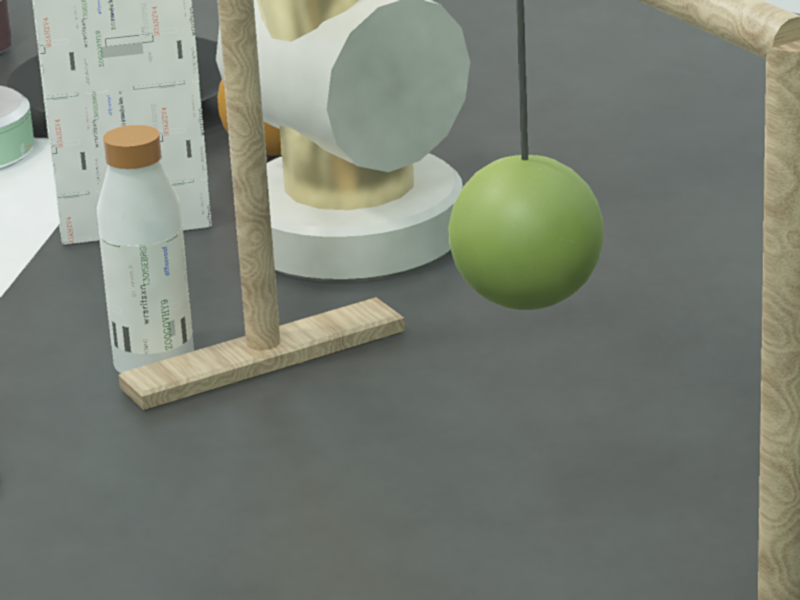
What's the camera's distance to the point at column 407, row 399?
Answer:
approx. 1.34 m
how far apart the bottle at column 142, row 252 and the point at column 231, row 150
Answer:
approx. 0.07 m
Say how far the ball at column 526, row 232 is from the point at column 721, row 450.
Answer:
approx. 0.26 m
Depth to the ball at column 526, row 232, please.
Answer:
approx. 1.06 m
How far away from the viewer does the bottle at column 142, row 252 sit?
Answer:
approx. 1.34 m
